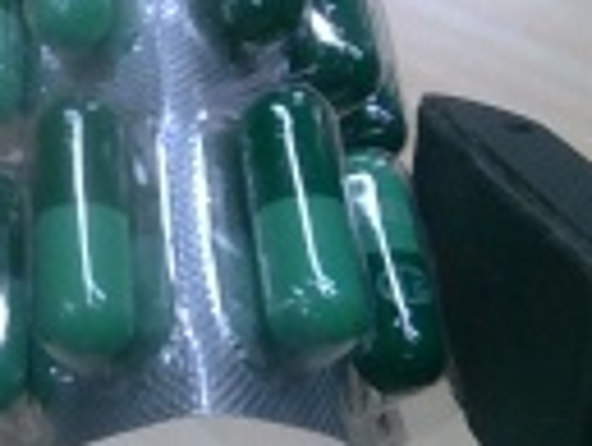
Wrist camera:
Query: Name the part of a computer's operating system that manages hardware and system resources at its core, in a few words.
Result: The kernel
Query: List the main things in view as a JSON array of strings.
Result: ["green capsules", "clear and silver blister packaging", "black gripper finger", "pale surface"]
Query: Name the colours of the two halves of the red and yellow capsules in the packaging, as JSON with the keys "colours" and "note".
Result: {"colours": ["dark green", "lighter green"], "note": "The capsules are not red and yellow; they are two shades of green."}
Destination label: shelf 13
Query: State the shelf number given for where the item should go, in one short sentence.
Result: The item should go on shelf 13.
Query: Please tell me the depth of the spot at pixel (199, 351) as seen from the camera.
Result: Roughly 81mm.
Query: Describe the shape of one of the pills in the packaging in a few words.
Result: Elongated with rounded ends
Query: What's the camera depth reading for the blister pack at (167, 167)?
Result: Roughly 87mm.
